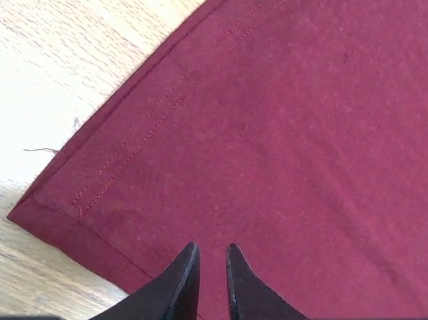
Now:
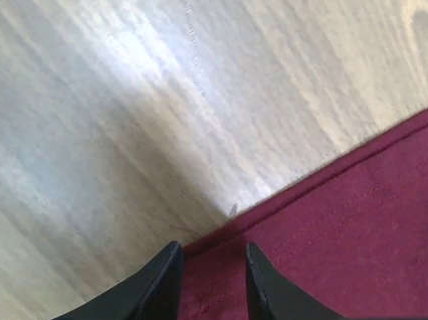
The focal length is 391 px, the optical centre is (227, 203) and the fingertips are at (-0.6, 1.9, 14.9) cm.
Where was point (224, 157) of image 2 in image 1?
[49, 78]
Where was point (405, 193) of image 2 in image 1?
[211, 72]
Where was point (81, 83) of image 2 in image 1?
out of view
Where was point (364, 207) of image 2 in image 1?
[183, 91]
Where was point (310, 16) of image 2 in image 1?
out of view
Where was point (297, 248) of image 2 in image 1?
[142, 139]
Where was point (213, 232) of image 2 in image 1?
[65, 144]
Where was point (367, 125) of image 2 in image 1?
[160, 27]
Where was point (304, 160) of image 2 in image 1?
[119, 66]
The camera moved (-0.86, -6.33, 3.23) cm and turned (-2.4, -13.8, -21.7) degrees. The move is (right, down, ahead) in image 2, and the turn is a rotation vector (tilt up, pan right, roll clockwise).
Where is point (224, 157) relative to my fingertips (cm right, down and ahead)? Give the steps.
Same point in image 1: (49, 78)
Lens distortion: small
Without the rotation = (49, 78) rotated by (2.4, 13.8, 21.7) degrees = (207, 30)
Parallax in y = 30 − 157 = -127 px
Pixels from centre = 30 − 203 = -173 px
Depth = (focal length × move down − pixels from centre × move ahead) / parallax = (391 × (-6.33) − (-173) × 3.23) / (-127) = (-2475.03 − (-558.79)) / (-127) = -1916.24 / (-127) = 15.1 cm
Right of the camera = (x − centre x) × depth / focal length = (224 − 227) × 15.1 / 391 = -0.1 cm
Down from the camera = (y − centre y) × depth / focal length = (157 − 203) × 15.1 / 391 = -1.8 cm
Offset = (right, down, depth) − fingertips = (-0.1, -1.8, 15.1) − (-0.6, 1.9, 14.9) = (0.5, -3.7, 0.2) cm
Between the fingers? no
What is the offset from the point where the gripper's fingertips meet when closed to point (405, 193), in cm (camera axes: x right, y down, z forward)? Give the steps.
Same point in image 1: (211, 72)
Lens distortion: small
Without the rotation = (211, 72) rotated by (2.4, 13.8, 21.7) degrees = (360, 71)
Parallax in y = 71 − 193 = -122 px
Pixels from centre = 71 − 203 = -132 px
Depth = (focal length × move down − pixels from centre × move ahead) / parallax = (391 × (-6.33) − (-132) × 3.23) / (-122) = (-2475.03 − (-426.36)) / (-122) = -2048.67 / (-122) = 16.8 cm
Right of the camera = (x − centre x) × depth / focal length = (405 − 227) × 16.8 / 391 = 7.6 cm
Down from the camera = (y − centre y) × depth / focal length = (193 − 203) × 16.8 / 391 = -0.4 cm
Offset = (right, down, depth) − fingertips = (7.6, -0.4, 16.8) − (-0.6, 1.9, 14.9) = (8.2, -2.3, 1.9) cm
Between the fingers? no
